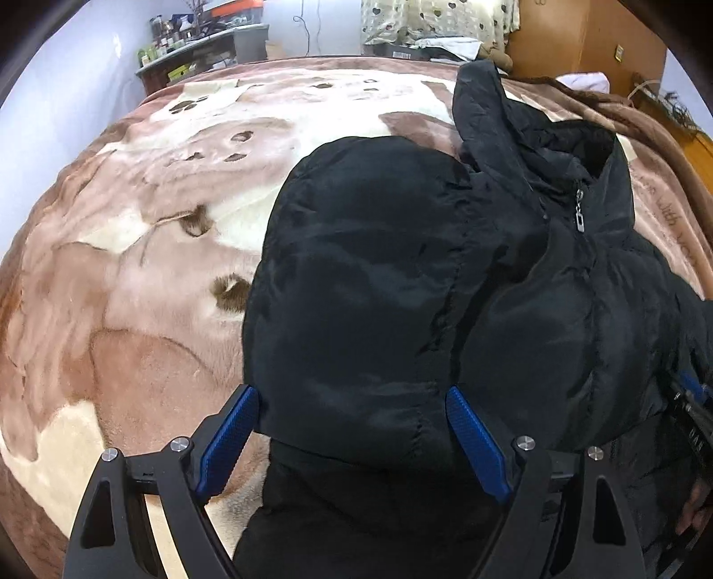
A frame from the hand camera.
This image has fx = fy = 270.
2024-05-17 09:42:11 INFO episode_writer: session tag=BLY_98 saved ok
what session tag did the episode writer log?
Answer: The logged session tag is BLY_98.
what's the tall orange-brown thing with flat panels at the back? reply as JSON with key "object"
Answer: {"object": "wooden wardrobe"}
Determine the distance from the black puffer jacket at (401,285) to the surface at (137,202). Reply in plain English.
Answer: Straight-line distance, the black puffer jacket at (401,285) to the surface at (137,202): 343 millimeters.
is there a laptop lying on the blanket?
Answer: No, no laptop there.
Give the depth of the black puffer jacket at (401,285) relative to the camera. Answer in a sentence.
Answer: The camera sees the black puffer jacket at (401,285) at a depth of 117 millimeters.
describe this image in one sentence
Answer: A dark padded jacket lies partly folded on a bed with a brown and cream patterned blanket, with black and blue gripper fingers in the foreground.
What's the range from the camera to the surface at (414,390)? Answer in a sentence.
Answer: Seen from the camera, the surface at (414,390) lies at a depth of 110 millimeters.
